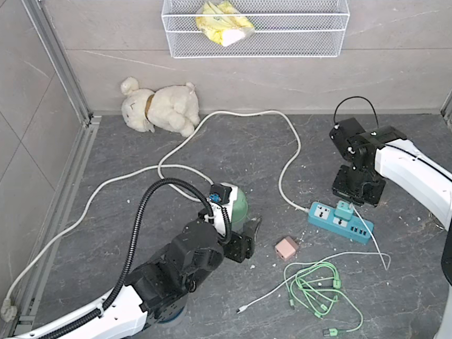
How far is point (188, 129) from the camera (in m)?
1.154
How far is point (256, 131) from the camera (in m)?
1.193
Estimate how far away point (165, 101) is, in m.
1.125
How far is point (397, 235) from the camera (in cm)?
96.4
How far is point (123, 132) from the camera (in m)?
1.191
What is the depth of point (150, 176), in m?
1.075
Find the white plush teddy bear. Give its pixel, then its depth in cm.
(170, 108), 112.3 cm
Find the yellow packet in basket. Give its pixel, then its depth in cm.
(221, 22), 86.6 cm
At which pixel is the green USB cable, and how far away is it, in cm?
(312, 288), 82.2 cm
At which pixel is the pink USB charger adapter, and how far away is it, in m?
(285, 248), 0.920 m
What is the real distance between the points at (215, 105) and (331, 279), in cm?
64.7
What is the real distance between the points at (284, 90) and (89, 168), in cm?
63.4
